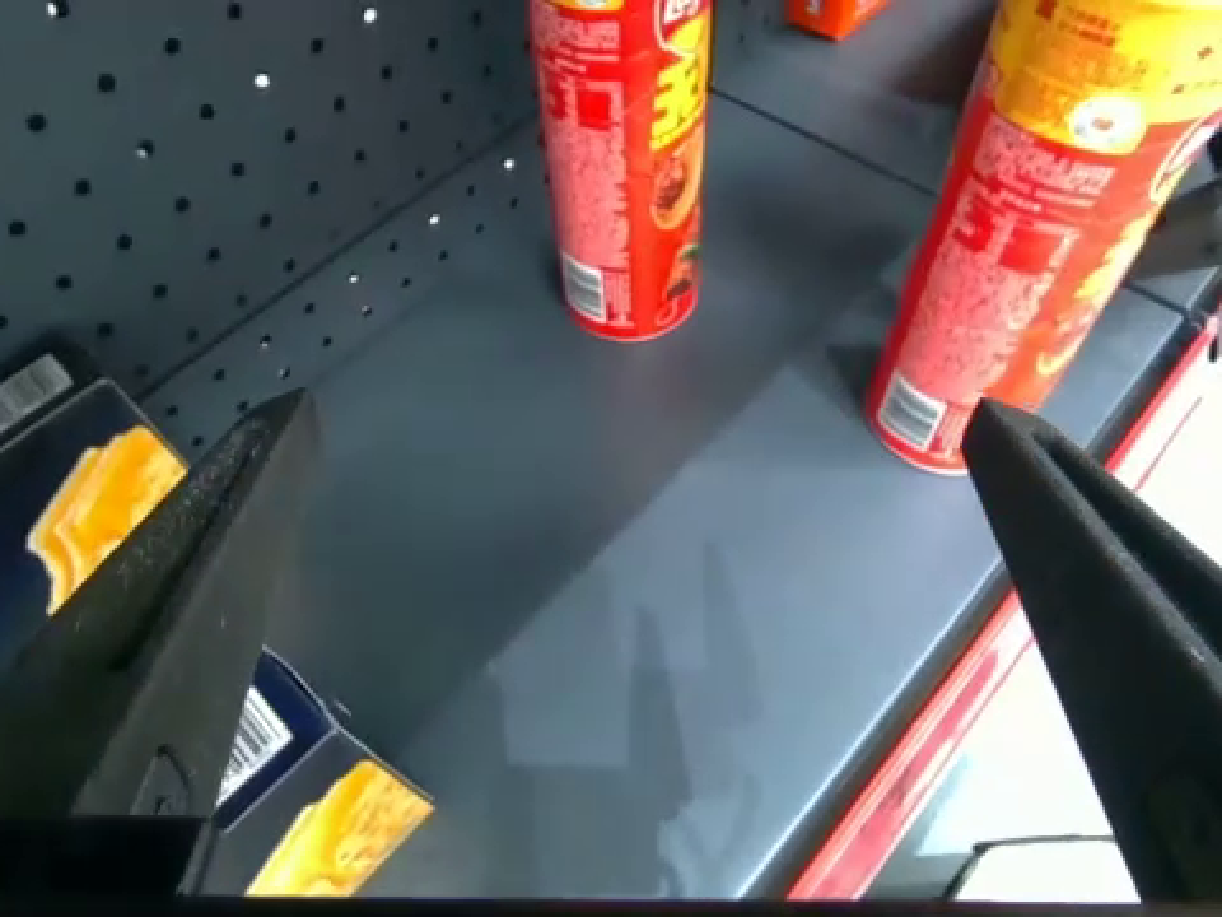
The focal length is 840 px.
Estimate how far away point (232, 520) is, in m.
0.094
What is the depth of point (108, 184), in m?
0.281
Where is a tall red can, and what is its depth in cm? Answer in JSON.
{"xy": [622, 49], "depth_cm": 28.0}
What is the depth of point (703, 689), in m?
0.309
